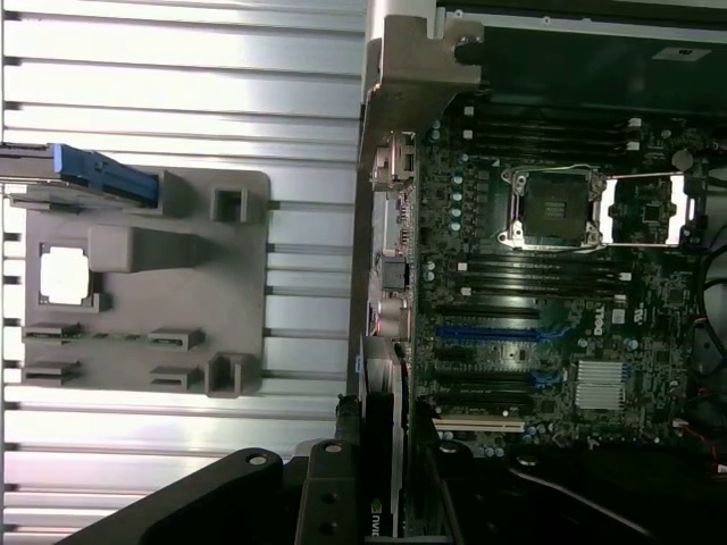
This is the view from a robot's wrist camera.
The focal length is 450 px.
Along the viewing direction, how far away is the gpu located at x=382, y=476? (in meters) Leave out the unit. 0.127
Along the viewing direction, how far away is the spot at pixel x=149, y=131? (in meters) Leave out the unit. 0.409
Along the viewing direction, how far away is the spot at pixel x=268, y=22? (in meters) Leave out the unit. 0.407
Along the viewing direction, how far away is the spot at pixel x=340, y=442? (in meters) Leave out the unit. 0.110
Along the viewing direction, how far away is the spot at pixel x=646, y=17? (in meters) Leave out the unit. 0.250
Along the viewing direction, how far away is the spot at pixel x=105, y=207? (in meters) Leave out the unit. 0.382
